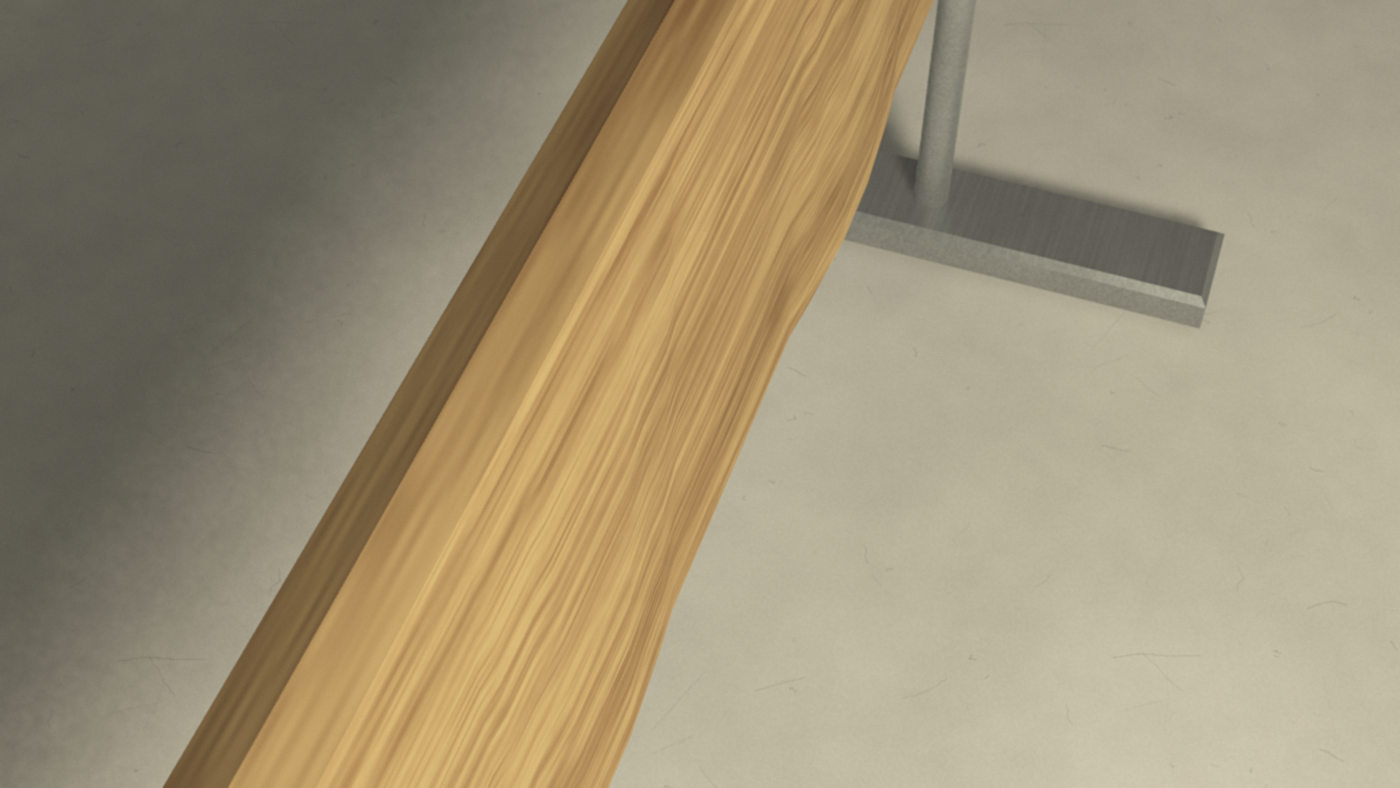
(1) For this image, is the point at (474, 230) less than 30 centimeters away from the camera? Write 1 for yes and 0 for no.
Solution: 0
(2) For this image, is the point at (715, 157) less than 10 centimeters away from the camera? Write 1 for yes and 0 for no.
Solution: 0
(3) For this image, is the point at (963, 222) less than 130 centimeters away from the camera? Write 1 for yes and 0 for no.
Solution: 1
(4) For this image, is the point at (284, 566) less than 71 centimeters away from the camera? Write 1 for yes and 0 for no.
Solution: 1
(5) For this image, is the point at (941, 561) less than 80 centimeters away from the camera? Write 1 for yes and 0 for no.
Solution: 1
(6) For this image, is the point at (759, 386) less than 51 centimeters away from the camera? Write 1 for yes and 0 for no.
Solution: 1
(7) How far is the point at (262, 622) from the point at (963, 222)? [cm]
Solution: 38.5 centimeters.
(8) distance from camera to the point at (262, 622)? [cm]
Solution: 20.6 centimeters.
